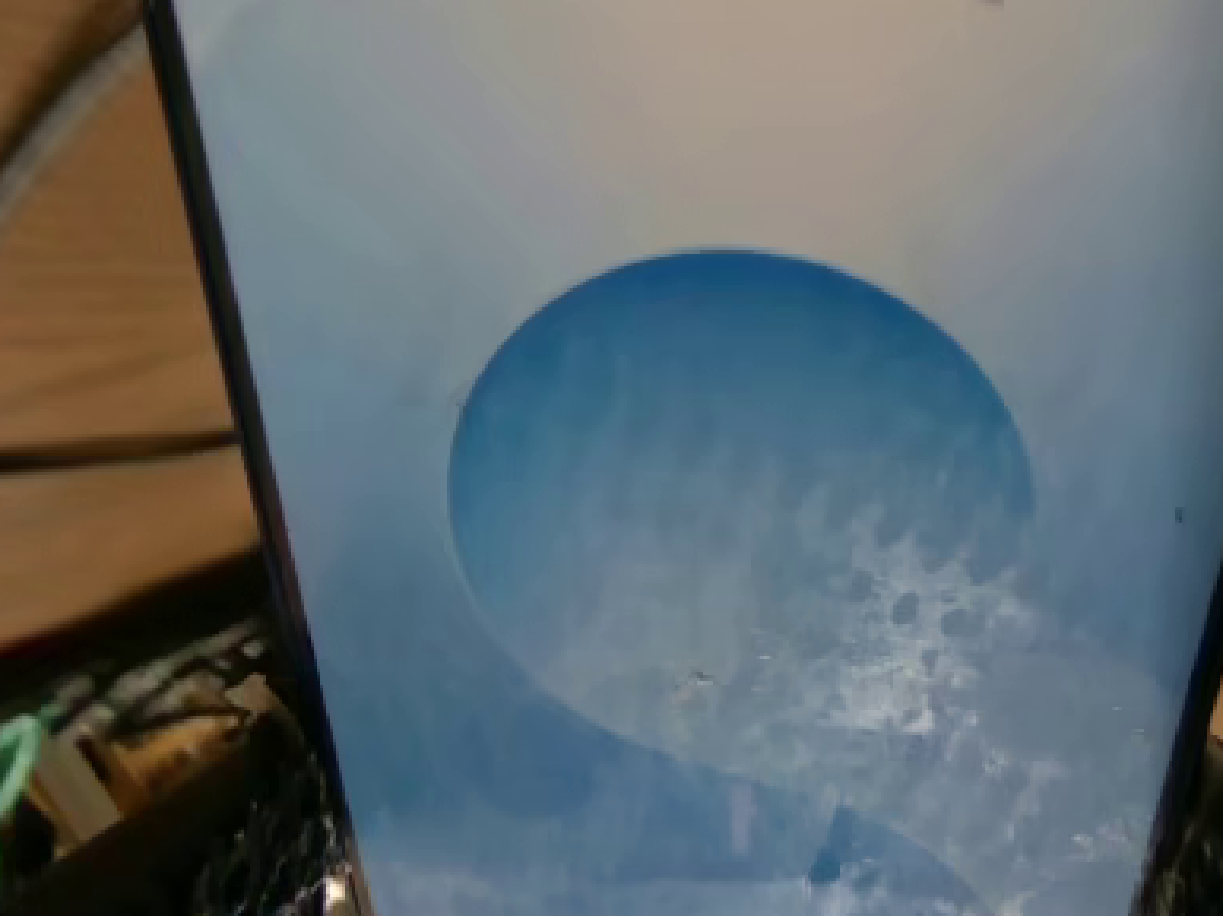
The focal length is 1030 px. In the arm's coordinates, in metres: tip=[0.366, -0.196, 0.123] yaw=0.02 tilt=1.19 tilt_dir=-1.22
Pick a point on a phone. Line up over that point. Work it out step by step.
Phone: at (768, 179)
Going straight down, the gripper lands at: (748, 783)
Offset right in the picture: about 0.032 m
Offset up in the picture: about 0.028 m
Picture right, in the arm's axes = (cos(yaw), sin(yaw)) = (cos(0.02), sin(0.02)) = (1.000, 0.020)
Picture up, in the arm's axes = (-sin(yaw), cos(yaw)) = (-0.020, 1.000)
Move = offset right * picture right + offset up * picture up = 0.032 * (1.000, 0.020) + 0.028 * (-0.020, 1.000) = (0.031, 0.029) m
Goal = tip + move = (0.366, -0.196) + (0.031, 0.029) = (0.397, -0.167) m
Distance to move = sqrt(0.031^2 + 0.029^2) = 0.042 m
Lined up already (within 0.02 m)? 0.042 >= 0.02, so no
